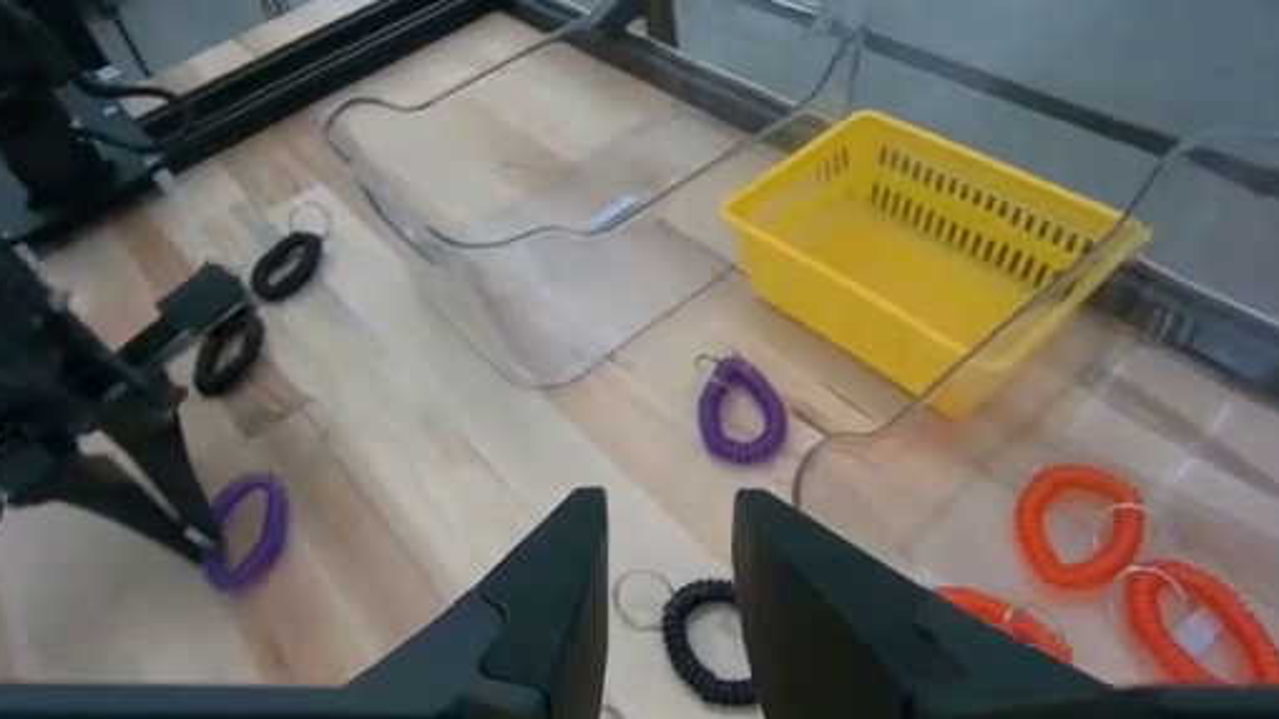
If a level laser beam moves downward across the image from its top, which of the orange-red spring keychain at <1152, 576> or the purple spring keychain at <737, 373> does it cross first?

the purple spring keychain

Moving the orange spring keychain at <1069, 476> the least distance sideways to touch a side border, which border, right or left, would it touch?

right

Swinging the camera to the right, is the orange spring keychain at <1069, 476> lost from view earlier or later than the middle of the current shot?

later

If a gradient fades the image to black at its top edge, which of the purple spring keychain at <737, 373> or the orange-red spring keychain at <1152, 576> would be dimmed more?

the purple spring keychain

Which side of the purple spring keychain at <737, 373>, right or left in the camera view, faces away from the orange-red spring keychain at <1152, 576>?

left

